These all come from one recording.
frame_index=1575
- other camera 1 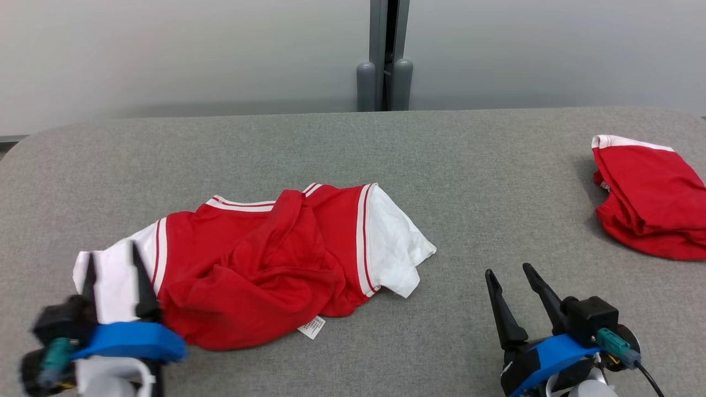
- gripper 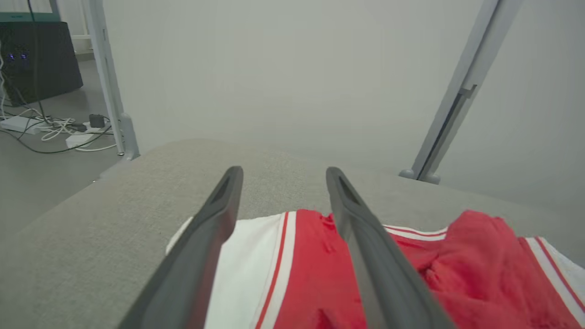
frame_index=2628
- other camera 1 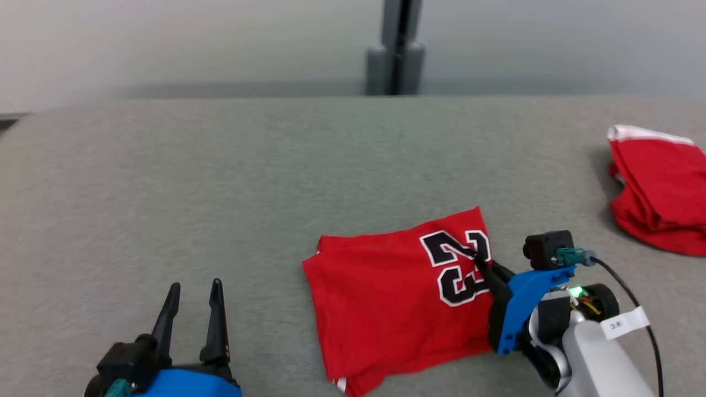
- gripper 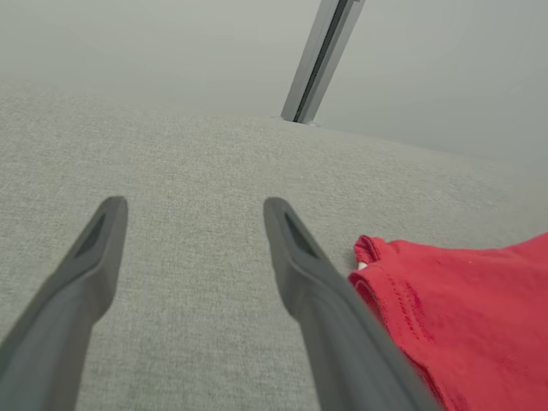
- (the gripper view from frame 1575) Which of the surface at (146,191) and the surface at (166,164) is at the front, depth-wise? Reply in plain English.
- I'd say the surface at (146,191).
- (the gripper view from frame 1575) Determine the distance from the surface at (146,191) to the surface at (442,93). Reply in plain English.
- Around 67.4 centimeters, point to point.
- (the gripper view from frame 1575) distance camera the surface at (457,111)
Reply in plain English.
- Close to 58.4 centimeters.
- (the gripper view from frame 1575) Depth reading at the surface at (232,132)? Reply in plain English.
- Looks like 74.5 centimeters.
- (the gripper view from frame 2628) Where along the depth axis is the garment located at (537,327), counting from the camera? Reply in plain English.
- 23.0 centimeters.
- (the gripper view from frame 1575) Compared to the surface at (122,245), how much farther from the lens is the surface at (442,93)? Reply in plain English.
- The gap is 35.6 centimeters.
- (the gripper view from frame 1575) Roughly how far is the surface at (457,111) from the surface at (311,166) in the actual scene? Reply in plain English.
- About 46.8 centimeters.
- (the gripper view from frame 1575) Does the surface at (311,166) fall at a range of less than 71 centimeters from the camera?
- yep
